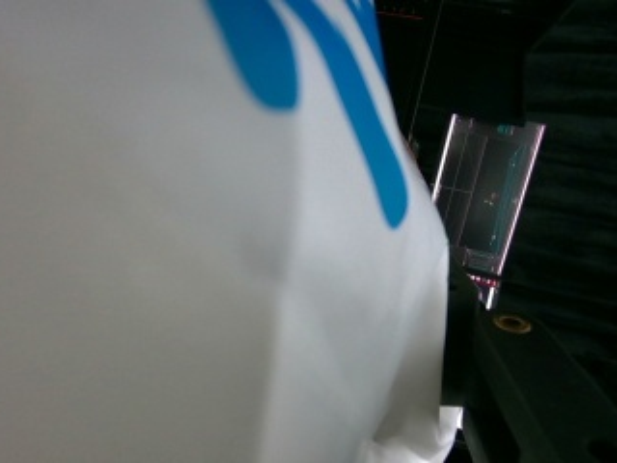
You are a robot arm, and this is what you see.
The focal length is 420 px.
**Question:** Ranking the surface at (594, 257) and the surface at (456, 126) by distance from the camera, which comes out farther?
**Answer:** the surface at (594, 257)

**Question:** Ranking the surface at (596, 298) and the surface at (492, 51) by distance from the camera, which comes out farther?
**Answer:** the surface at (596, 298)

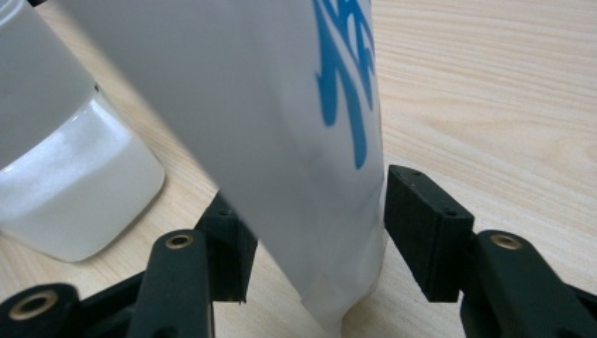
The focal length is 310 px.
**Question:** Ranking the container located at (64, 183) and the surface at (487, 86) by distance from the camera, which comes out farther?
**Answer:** the surface at (487, 86)

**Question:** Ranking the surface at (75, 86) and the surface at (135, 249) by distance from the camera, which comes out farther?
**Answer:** the surface at (135, 249)

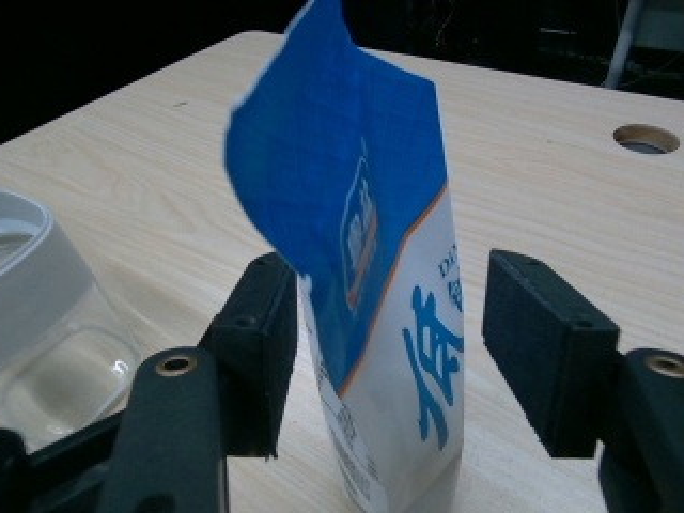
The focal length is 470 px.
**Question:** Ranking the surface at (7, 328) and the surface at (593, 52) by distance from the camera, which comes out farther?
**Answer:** the surface at (593, 52)

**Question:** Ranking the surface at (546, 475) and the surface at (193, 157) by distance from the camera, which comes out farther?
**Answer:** the surface at (193, 157)

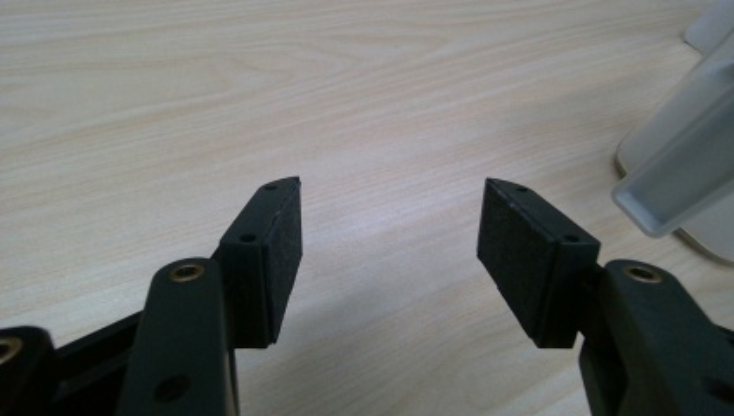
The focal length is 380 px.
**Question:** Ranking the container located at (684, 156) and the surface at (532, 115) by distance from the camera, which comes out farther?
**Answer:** the surface at (532, 115)

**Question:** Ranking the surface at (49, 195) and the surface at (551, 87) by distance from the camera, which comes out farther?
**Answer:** the surface at (551, 87)

